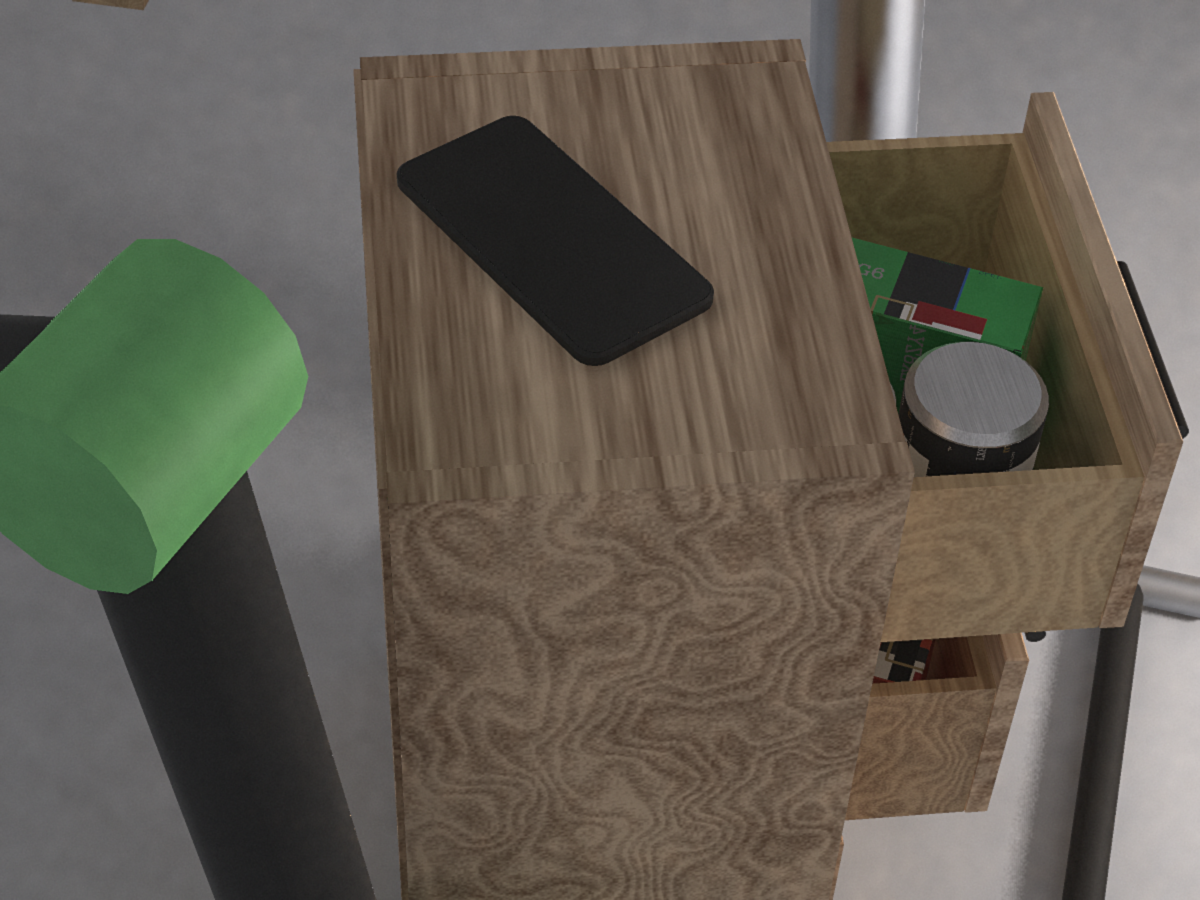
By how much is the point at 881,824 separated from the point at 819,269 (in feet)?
1.614

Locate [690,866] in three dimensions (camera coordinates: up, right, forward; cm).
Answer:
(-21.5, 4.7, 120.5)

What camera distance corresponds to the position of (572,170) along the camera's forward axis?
1.099 m

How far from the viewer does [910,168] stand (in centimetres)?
121.0

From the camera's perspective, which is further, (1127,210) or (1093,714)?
(1127,210)

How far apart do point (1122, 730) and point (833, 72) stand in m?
0.462

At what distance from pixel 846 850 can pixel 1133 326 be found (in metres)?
0.471

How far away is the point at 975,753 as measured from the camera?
120.6cm

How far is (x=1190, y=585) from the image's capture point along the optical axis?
1.545 meters

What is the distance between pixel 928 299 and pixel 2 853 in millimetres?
665

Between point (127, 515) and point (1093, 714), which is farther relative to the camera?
point (1093, 714)

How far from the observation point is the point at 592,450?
3.256 ft

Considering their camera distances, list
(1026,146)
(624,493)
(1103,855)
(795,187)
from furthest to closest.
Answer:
(1103,855), (1026,146), (795,187), (624,493)

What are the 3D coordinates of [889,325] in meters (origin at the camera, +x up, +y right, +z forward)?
(0.060, 0.141, 1.136)

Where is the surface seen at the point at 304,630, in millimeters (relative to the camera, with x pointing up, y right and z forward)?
(-118, -193, 1529)

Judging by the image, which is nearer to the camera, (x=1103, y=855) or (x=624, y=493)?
(x=624, y=493)

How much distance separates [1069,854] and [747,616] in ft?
1.495

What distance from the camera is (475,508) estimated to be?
97.7cm

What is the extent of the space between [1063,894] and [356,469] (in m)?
0.560

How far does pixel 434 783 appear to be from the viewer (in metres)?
1.124

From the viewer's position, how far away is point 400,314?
1.043m

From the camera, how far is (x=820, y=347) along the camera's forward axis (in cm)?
103.8

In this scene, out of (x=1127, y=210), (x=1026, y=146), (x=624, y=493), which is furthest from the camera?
(x=1127, y=210)
